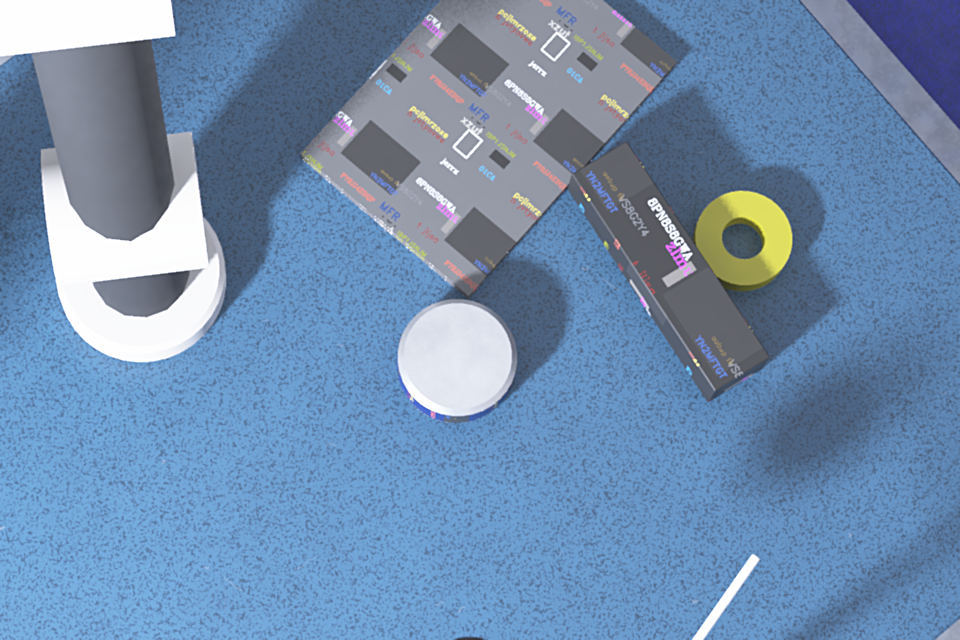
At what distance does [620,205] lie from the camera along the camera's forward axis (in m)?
2.182

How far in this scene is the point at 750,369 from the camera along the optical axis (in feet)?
7.092

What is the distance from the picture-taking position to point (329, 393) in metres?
2.183

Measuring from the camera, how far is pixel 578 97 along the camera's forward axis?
7.327 ft

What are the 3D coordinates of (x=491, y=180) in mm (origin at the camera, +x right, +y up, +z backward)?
(8, 102, -2215)

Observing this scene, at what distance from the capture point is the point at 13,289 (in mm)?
2190

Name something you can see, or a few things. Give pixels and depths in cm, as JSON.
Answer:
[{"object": "can", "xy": [456, 361], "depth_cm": 215.7}]

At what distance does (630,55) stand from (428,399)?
1.003 ft

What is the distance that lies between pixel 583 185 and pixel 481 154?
85mm

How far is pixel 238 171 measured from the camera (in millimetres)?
2218

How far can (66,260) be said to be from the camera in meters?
1.966

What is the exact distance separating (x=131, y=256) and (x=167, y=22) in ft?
1.140

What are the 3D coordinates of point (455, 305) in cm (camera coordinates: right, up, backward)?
(-1.7, 1.0, -216.7)

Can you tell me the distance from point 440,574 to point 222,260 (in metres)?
0.272

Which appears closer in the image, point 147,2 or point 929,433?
point 147,2

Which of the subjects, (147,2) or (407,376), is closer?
(147,2)

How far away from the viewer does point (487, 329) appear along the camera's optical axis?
2.164m
